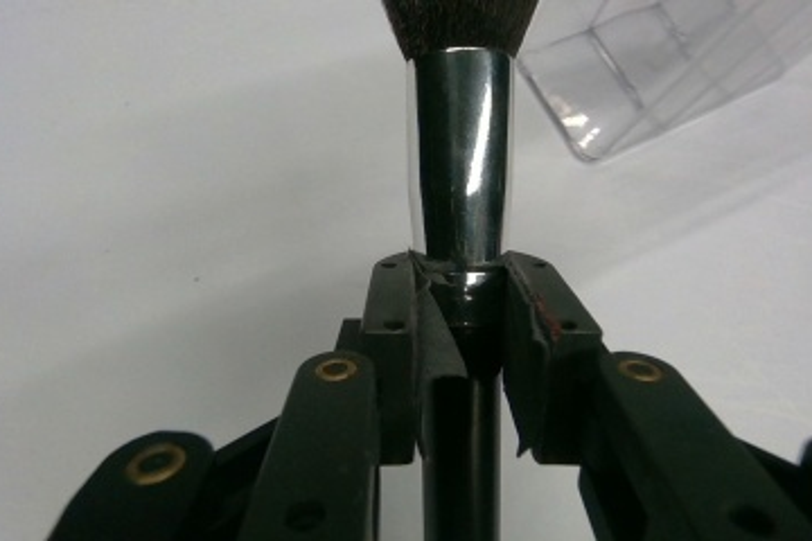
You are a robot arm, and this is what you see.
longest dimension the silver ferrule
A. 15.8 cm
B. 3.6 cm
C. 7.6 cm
B
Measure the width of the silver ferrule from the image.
1.7 cm
